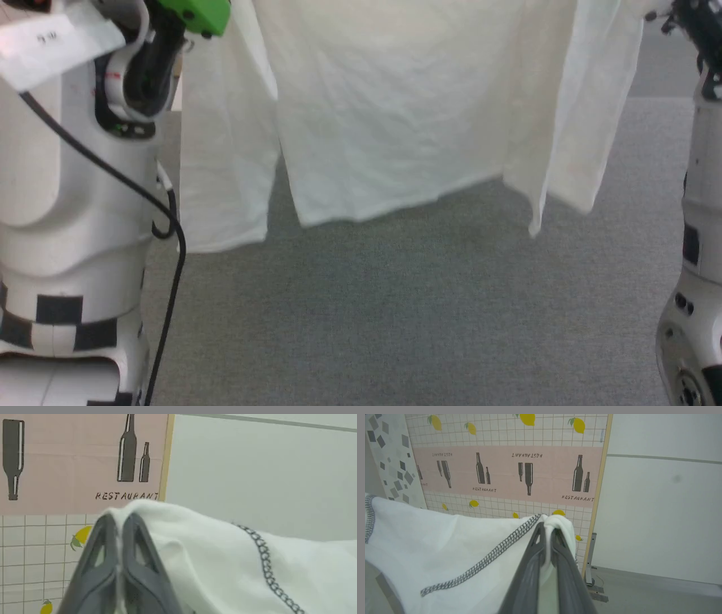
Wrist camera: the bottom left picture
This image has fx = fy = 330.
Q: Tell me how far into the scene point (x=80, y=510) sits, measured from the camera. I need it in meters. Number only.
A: 0.780
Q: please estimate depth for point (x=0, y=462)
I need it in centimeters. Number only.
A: 65.3
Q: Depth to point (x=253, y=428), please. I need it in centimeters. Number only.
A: 122.6
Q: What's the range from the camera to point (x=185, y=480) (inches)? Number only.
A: 44.4
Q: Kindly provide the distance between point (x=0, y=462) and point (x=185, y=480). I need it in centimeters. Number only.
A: 62.4
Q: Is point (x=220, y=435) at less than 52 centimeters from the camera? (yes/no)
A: no
